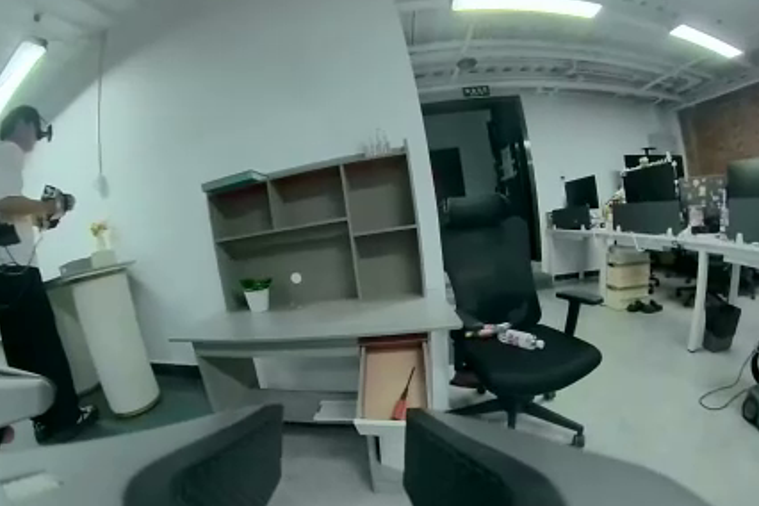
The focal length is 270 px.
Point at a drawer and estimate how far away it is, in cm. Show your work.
Position in the image: (387, 360)
Edge pixels: (358, 399), (426, 404)
Span in pixels = √((426 − 358)² + (404 − 399)²) = 68 px
Real span ≈ 20.3 cm
Distance from the camera = focal length × real span / span in pixels = 270 × 20.3 / 68 = 80.6 cm
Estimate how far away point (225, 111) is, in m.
1.22
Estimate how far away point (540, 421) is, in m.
1.13
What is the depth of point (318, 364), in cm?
132.3
